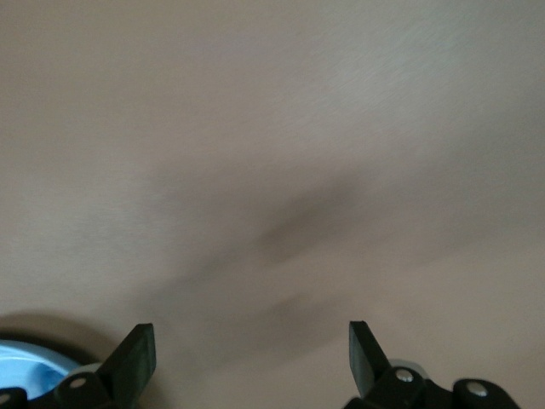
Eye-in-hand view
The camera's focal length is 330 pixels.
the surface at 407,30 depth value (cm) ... 18.2
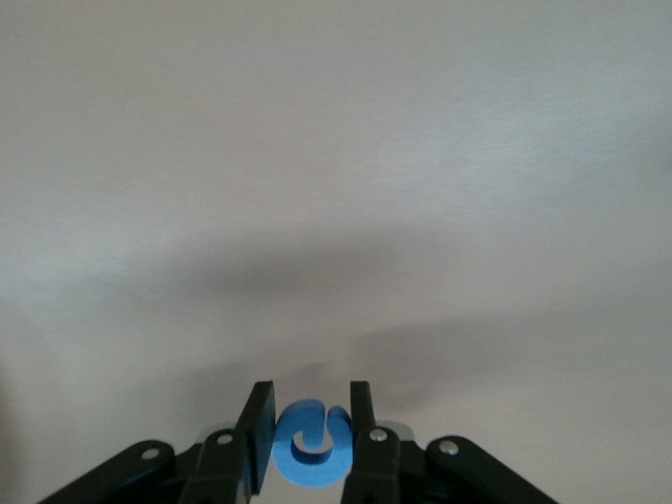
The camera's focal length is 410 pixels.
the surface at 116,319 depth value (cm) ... 20.9
